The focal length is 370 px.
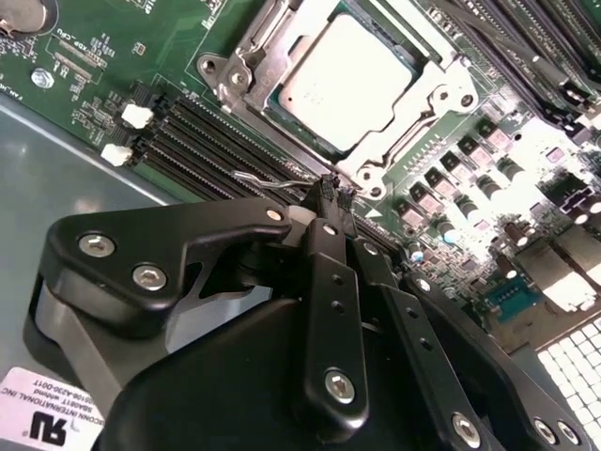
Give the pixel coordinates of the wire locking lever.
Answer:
(266, 186)

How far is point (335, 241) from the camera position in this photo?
11.9cm

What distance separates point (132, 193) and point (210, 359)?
0.414 feet

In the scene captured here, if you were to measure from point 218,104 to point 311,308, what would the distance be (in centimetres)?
11.1

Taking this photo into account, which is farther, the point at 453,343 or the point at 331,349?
the point at 453,343

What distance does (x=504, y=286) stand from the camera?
0.704 feet

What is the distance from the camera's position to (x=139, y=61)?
0.491ft

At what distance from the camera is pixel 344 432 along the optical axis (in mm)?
60

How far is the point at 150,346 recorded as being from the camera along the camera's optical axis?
0.072 m

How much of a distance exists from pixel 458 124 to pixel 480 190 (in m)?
0.038

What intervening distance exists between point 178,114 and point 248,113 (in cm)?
2.9

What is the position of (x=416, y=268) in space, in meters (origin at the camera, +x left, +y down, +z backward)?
(-0.066, 0.026, -0.209)

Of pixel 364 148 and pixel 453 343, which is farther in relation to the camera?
pixel 364 148

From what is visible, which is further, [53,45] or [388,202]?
[388,202]

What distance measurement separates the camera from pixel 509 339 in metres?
0.208

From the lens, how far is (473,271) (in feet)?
0.694

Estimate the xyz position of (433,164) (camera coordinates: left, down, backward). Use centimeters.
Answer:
(-6.3, -2.7, -17.6)

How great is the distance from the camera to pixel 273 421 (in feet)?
0.202
